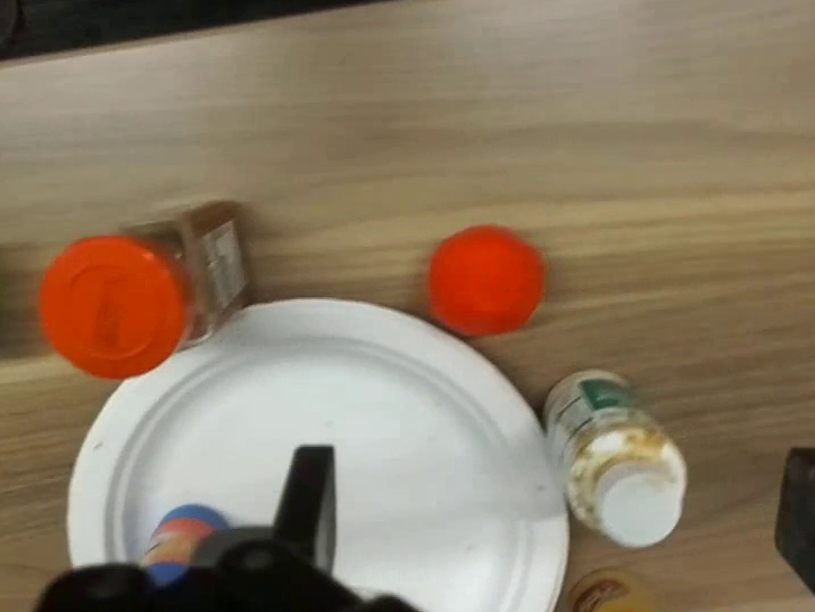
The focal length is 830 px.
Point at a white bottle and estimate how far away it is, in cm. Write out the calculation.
Pixel: (614, 451)
Endpoints: (567, 494), (657, 424)
Size in the image = √((657 − 567)² + (494 − 424)²) = 114 px
True size ≈ 4.0 cm
Distance = focal length × true size ÷ size in the image = 830 × 4.0 ÷ 114 = 29.1 cm
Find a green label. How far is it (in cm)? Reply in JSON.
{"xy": [605, 394], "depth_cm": 33.1}
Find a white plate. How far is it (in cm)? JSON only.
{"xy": [326, 371], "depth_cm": 36.1}
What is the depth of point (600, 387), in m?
0.337
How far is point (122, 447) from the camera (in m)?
0.353
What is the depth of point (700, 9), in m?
0.322
